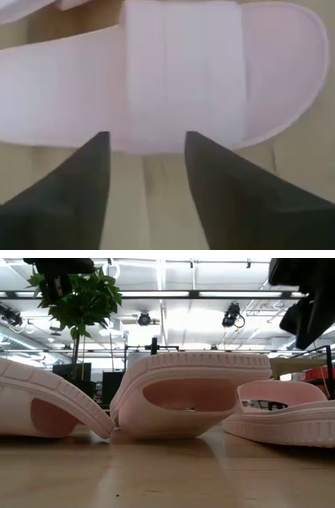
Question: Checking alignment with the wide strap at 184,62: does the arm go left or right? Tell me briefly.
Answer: Right, no doubt.

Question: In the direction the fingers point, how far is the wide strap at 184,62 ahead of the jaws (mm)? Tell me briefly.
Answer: Roughly 69 mm.

